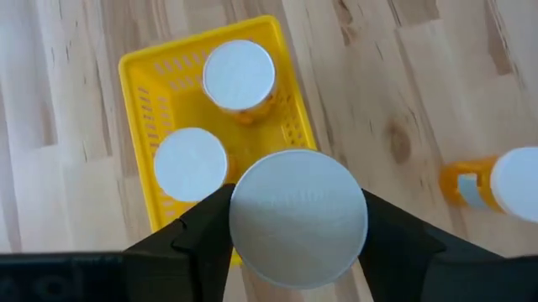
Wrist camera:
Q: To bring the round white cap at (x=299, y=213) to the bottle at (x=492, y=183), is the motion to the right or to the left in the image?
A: right
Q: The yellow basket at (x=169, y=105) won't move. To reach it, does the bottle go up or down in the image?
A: up
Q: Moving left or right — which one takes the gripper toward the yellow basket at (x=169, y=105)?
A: left
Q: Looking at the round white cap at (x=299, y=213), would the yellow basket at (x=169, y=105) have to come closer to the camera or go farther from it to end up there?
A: closer
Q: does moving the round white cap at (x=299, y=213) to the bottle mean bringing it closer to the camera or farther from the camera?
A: farther
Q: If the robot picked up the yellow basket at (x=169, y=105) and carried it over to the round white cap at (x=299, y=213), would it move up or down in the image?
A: down
